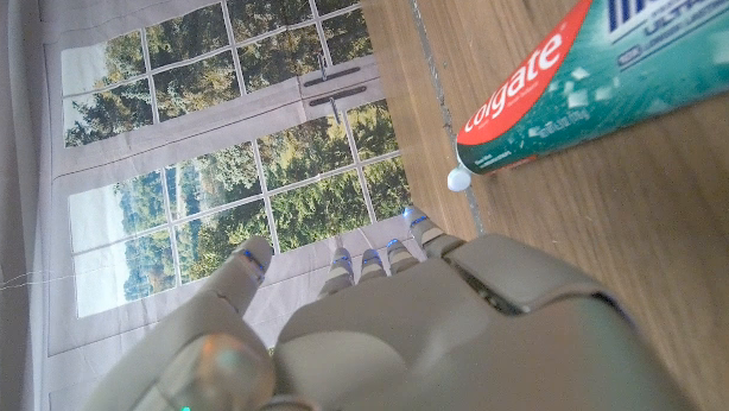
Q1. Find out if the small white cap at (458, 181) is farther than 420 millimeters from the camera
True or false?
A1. false

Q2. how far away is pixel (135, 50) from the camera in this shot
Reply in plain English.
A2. 609 millimeters.

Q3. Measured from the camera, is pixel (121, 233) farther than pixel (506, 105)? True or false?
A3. true

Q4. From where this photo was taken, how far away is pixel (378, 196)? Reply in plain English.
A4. Somewhere near 540 millimeters.

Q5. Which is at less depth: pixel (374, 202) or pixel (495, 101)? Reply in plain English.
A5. Pixel (495, 101), it seems.

